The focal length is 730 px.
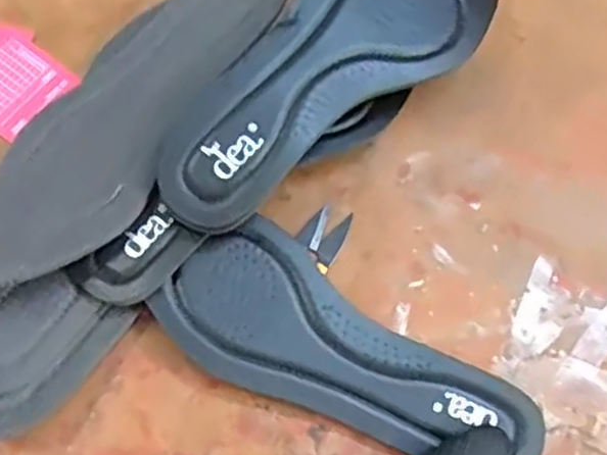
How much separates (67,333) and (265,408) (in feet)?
0.342

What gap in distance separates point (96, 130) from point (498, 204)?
0.224m

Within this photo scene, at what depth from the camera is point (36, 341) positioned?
1.139 ft

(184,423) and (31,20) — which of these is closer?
(184,423)

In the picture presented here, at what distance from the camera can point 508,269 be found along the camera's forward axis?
404 millimetres

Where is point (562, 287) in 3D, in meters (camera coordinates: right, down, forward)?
(0.139, 0.033, 0.398)

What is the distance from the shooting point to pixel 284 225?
39.6 centimetres

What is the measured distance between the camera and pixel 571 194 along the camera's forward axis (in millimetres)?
425

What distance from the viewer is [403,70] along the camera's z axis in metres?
0.398

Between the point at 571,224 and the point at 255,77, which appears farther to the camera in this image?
the point at 571,224

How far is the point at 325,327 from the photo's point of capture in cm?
36.9

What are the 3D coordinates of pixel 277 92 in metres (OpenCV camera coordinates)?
(-0.013, -0.067, 0.372)

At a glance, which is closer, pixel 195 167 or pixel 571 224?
pixel 195 167

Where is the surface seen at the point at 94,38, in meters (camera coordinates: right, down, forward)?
(-0.126, -0.113, 0.446)

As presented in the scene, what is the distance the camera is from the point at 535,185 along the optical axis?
428mm

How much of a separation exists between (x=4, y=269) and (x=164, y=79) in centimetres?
13.4

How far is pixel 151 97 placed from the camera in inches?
15.55

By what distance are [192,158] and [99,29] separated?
14.2 cm

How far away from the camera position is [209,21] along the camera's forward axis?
40.9 centimetres

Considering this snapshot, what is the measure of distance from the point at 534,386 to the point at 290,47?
8.39 inches

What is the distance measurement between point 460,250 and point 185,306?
6.08 inches
